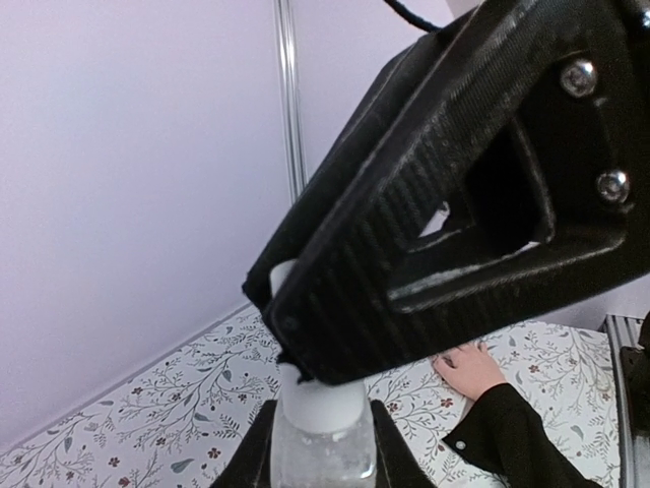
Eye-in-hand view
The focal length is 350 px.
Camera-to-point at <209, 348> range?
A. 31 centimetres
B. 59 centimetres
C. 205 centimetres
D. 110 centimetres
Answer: B
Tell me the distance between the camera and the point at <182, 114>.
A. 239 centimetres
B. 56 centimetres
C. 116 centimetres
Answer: B
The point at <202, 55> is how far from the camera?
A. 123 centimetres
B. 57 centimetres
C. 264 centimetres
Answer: B
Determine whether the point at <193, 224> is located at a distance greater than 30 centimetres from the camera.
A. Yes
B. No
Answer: A
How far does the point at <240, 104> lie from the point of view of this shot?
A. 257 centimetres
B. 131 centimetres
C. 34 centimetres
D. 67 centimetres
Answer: D
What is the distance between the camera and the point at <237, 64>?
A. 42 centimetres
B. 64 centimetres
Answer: B
